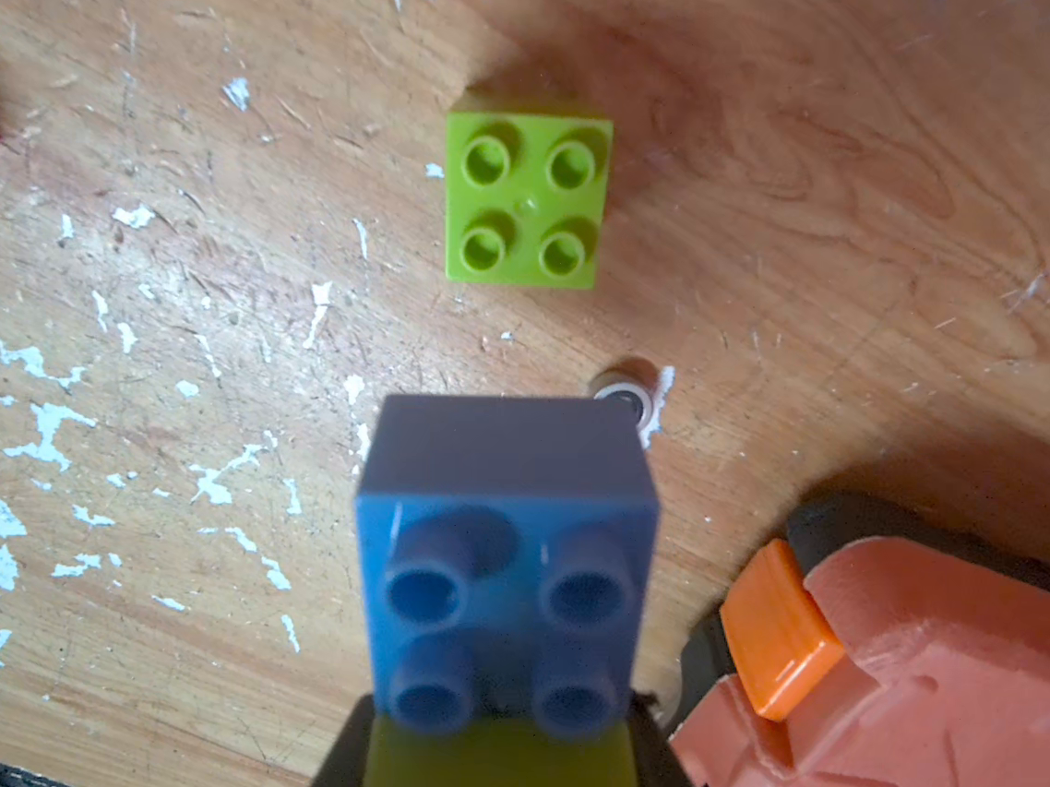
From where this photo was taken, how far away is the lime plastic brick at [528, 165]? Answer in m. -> 0.120 m
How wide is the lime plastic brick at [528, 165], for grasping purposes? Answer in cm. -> 3.1 cm
